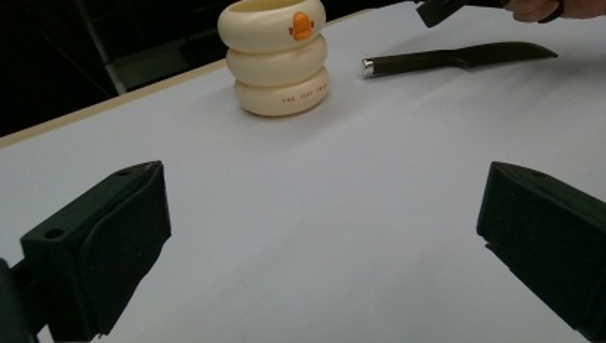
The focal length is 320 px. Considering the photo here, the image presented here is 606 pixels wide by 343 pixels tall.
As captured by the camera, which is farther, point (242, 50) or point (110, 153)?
point (110, 153)

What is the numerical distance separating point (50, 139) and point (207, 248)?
27.6cm

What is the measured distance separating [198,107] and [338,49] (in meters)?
0.233

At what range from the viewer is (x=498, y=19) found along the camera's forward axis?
514 mm

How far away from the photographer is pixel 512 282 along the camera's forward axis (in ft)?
0.540

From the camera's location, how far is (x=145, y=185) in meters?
0.079

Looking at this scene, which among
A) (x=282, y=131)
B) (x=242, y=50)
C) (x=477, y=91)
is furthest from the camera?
(x=477, y=91)

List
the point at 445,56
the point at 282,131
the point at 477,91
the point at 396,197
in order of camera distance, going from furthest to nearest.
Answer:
the point at 445,56, the point at 477,91, the point at 282,131, the point at 396,197

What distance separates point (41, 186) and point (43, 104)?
143.7cm

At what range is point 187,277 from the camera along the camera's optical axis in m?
0.188

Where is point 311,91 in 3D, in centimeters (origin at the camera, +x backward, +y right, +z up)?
(-31.5, 0.9, 7.9)

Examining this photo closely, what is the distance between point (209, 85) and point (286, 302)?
1.091 feet

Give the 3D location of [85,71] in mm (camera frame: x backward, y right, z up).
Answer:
(-1504, -1038, 480)

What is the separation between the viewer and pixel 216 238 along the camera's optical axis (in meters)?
0.210

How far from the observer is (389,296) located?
0.166 meters

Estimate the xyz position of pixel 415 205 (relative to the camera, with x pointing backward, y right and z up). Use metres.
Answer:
(-0.214, 0.076, -0.023)

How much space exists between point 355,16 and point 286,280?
1.918ft

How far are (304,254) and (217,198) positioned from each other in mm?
86

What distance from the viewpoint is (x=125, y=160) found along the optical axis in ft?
0.980

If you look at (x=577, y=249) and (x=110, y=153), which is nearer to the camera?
(x=577, y=249)

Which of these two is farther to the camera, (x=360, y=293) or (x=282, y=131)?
(x=282, y=131)

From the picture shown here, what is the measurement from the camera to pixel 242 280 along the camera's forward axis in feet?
0.600

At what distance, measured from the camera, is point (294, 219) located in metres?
0.216
